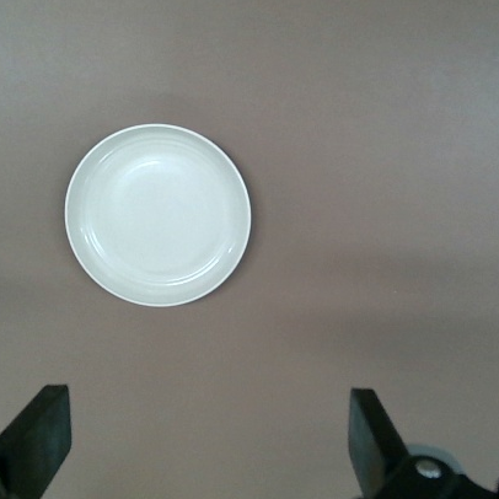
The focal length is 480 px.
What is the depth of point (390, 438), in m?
0.117
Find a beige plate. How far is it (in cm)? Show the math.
Position in the image: (157, 213)
Endpoints: (64, 215), (251, 215)
Apparent size = 251 − 64 = 187 px
Physical size ≈ 20.1 cm
Depth = focal length × physical size ÷ apparent size = 480 × 20.1 ÷ 187 = 51.6 cm
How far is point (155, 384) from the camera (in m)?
0.568
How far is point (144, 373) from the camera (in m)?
0.565
